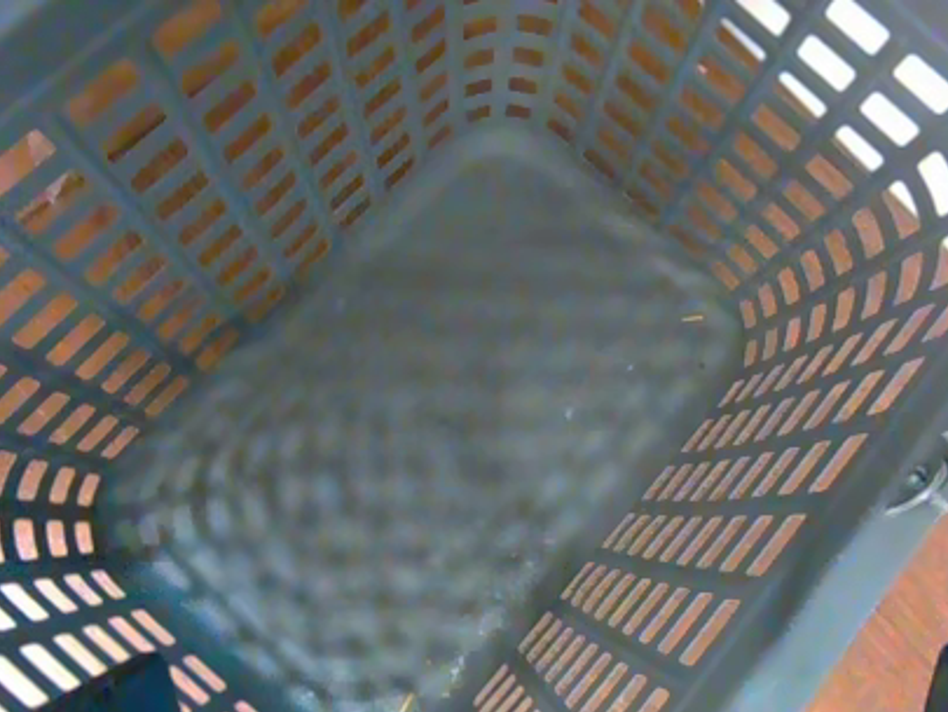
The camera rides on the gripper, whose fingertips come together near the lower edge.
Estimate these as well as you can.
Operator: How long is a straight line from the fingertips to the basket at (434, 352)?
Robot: 38.4 centimeters
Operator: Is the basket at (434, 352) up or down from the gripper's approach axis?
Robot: down
